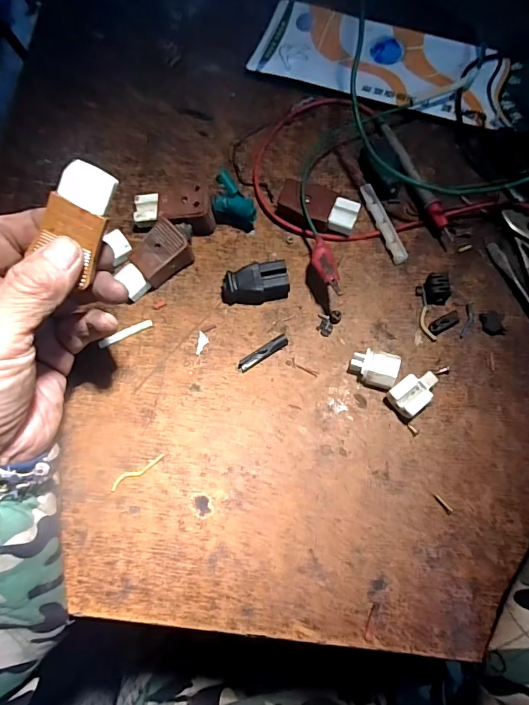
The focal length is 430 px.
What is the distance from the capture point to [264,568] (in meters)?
0.26

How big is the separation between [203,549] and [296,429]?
99 mm

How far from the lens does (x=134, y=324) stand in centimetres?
31.9

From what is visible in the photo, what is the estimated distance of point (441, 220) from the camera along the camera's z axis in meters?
0.32

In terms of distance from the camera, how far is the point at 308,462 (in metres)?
0.28

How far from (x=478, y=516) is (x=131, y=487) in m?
0.23

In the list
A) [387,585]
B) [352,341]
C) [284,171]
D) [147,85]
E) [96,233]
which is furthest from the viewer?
[147,85]

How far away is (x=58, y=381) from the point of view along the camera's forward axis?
0.26m

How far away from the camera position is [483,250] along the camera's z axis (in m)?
0.33

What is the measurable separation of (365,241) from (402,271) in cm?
3.6

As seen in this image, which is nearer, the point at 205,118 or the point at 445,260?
the point at 445,260

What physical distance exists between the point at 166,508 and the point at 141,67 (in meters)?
0.38

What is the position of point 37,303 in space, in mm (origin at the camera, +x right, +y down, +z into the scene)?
(-105, -22, 201)

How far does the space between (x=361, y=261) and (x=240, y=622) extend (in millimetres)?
262

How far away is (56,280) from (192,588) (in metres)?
0.20

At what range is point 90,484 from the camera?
28.3cm

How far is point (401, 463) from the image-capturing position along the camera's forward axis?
0.28 meters

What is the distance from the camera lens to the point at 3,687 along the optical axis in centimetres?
23.7

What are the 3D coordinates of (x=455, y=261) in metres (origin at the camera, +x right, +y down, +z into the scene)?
(0.140, -0.065, 0.325)

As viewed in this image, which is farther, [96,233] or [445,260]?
[445,260]

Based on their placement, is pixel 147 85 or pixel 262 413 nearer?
pixel 262 413

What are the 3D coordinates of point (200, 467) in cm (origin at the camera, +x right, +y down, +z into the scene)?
(-4.4, 7.9, 28.1)

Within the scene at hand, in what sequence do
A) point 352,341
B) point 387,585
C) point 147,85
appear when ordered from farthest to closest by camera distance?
point 147,85, point 352,341, point 387,585
